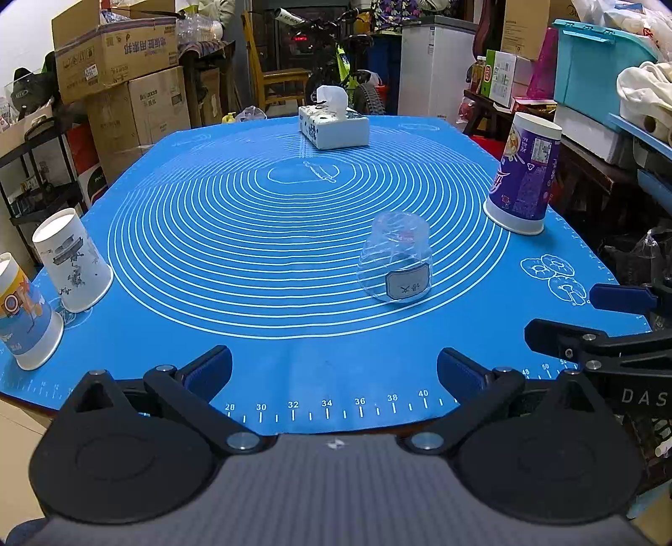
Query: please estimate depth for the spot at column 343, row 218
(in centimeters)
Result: Roughly 31.9 centimeters from the viewpoint.
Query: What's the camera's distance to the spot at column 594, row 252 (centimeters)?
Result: The spot at column 594, row 252 sits about 61.2 centimeters away.
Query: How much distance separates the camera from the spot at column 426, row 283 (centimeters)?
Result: 23.1 centimeters from the camera.
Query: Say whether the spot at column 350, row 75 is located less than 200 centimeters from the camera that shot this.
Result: Yes.
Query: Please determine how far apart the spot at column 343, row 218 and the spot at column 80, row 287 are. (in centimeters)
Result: Roughly 26.7 centimeters.
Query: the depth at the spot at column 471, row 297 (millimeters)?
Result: 234 millimeters or so.
